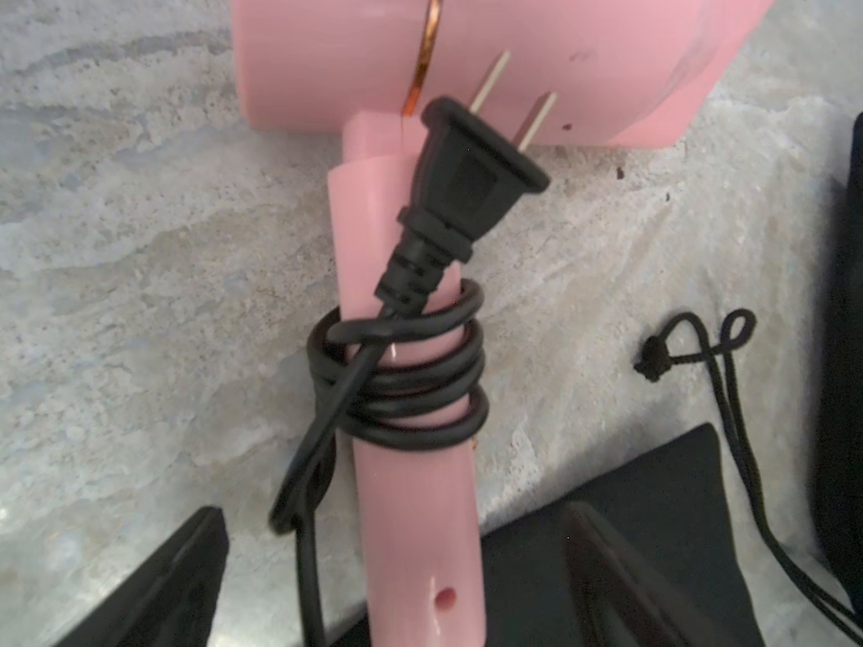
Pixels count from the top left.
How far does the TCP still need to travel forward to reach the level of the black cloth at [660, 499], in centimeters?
4.0
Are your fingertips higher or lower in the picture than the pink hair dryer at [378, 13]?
lower
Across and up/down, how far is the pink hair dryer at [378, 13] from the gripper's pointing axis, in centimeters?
left 0.4 / up 9.8
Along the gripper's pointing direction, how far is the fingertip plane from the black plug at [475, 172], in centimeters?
2.0
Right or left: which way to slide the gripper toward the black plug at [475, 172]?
right
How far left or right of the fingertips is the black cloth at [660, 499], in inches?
right 3.9
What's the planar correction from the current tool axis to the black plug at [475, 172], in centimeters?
right 1.6 / up 7.1
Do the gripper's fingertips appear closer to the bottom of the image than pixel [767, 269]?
yep
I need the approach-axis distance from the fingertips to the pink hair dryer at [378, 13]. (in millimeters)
32
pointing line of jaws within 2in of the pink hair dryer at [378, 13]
nope
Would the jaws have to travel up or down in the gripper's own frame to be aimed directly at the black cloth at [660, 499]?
down
